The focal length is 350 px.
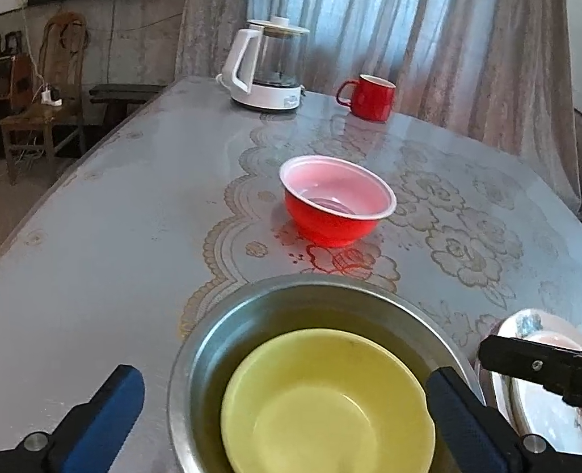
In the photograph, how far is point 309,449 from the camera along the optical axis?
7.03 inches

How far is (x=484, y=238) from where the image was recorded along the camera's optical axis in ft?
1.403

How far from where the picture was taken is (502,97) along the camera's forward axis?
1501 mm

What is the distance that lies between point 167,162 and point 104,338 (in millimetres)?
264

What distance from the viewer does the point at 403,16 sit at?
1.497 metres

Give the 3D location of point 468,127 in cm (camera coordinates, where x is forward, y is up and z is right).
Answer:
(170.1, 62.2, 98.4)

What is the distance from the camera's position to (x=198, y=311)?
0.250 m

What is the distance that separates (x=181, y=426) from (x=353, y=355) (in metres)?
0.113

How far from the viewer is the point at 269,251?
0.319 metres

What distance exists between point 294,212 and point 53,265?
22.6 centimetres

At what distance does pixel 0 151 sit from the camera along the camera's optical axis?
5.839 feet

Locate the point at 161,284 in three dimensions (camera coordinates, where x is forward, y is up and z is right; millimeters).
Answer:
(263, -38, -103)

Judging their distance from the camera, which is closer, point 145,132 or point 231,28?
point 145,132

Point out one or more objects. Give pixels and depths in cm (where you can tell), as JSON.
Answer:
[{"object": "steel basin", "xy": [197, 353], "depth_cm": 16.5}, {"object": "yellow bowl", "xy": [328, 429], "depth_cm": 19.1}, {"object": "table", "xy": [106, 267], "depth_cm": 26.4}, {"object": "red bowl", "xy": [337, 209]}, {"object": "white kettle", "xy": [268, 63], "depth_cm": 57.6}]

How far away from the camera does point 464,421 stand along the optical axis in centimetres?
8.1

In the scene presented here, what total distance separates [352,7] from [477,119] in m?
0.885

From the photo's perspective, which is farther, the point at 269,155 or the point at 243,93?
the point at 243,93

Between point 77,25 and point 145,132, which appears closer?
point 145,132
